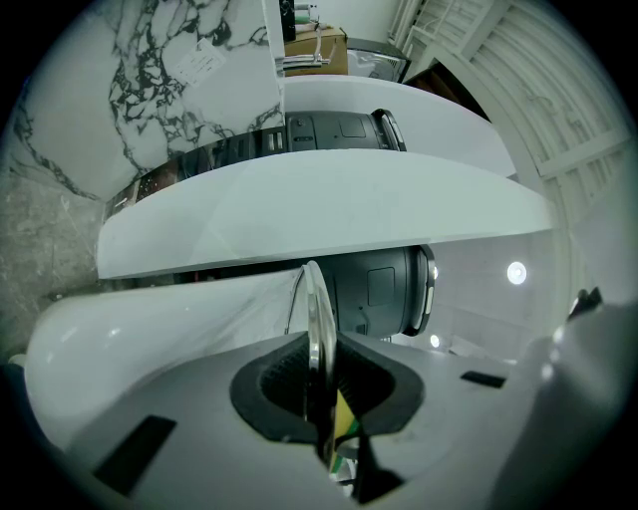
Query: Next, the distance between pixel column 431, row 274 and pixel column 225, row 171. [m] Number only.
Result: 0.759
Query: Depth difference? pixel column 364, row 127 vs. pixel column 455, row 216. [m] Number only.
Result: 0.322
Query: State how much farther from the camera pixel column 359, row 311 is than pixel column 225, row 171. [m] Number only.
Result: 0.320
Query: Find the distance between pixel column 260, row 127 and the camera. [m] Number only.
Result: 0.275
